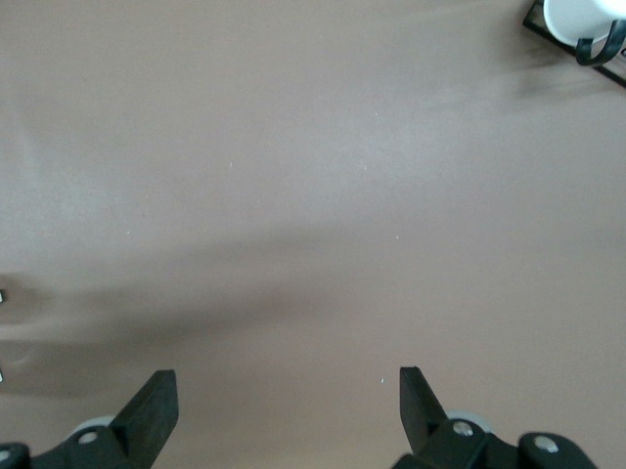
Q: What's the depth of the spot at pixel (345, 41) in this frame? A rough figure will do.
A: 531 millimeters
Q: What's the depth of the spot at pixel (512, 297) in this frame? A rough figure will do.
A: 569 millimeters
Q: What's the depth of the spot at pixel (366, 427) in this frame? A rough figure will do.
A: 603 millimeters
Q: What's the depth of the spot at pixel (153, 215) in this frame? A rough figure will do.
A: 571 millimeters
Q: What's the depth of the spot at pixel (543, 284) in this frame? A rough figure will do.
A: 565 millimeters
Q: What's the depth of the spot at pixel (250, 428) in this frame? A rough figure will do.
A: 609 millimeters
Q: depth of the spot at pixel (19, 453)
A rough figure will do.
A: 96 millimeters
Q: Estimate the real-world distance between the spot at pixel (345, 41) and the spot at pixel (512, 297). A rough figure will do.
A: 449 millimeters
